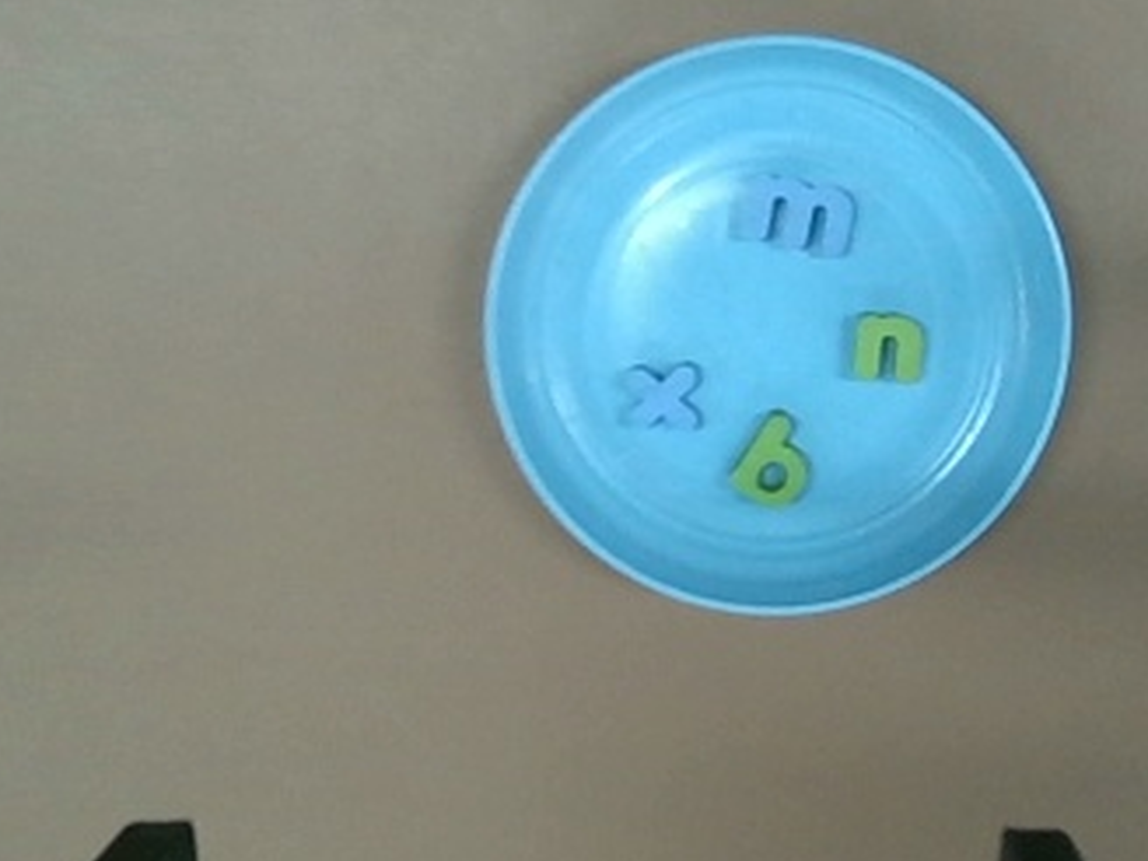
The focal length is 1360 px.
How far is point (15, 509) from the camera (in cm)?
51.2
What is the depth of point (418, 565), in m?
0.511
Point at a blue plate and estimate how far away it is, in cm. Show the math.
Location: (778, 299)
Edges: (573, 531), (983, 120)
Size in pixels = sqrt((983 - 573)^2 + (531 - 120)^2) = 581 px
True size: about 20.0 cm
Distance = focal length * true size / size in pixels = 1360 * 20.0 / 581 = 46.8 cm
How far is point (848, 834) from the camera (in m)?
0.525
